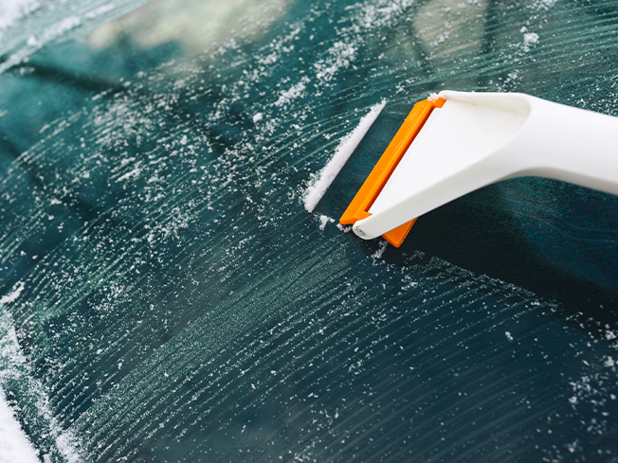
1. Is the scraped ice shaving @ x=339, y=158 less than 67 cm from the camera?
yes
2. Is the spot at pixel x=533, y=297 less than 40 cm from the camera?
yes
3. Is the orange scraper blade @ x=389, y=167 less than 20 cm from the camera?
no
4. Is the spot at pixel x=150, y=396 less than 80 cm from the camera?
yes
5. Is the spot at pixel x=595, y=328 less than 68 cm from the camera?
yes
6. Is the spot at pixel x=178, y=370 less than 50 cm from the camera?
yes
